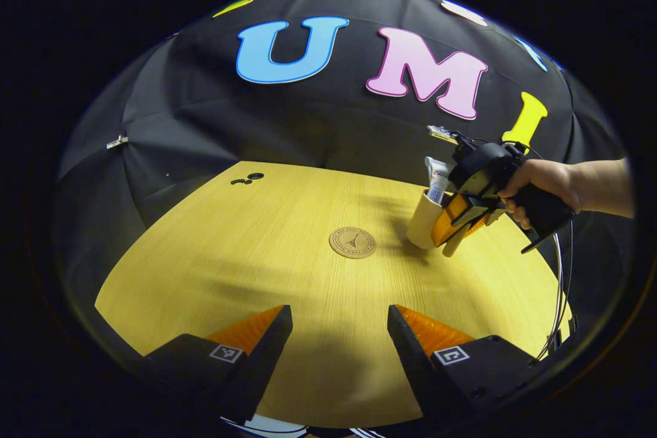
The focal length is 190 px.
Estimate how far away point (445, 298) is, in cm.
28.1
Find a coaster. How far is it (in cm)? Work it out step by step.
Location: (352, 242)
Endpoints: (329, 238), (376, 247)
Apparent size = sqrt((376 - 329)^2 + (247 - 238)^2) = 48 px
True size ≈ 9.4 cm
Depth = focal length * true size / apparent size = 190 * 9.4 / 48 = 37.2 cm
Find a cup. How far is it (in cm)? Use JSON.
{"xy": [424, 221], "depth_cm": 31.6}
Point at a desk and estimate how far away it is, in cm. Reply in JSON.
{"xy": [246, 261], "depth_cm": 29.1}
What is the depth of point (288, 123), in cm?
51.0
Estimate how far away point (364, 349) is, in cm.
20.2
